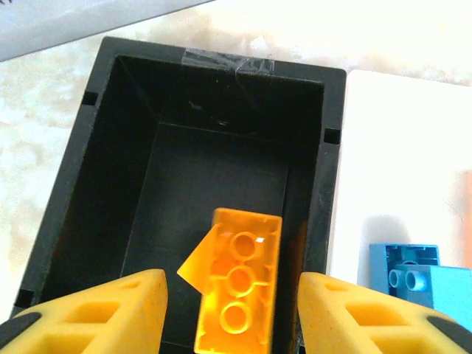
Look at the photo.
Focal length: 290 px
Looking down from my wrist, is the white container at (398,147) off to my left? nope
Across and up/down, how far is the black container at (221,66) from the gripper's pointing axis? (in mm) left: 6 mm and up: 59 mm
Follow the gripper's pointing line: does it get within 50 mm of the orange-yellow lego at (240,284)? yep
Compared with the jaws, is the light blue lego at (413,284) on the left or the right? right
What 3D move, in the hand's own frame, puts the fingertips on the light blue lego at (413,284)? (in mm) right: 91 mm, down: 39 mm and forward: 38 mm
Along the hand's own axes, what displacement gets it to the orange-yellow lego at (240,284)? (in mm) right: 3 mm, down: 27 mm and forward: 27 mm
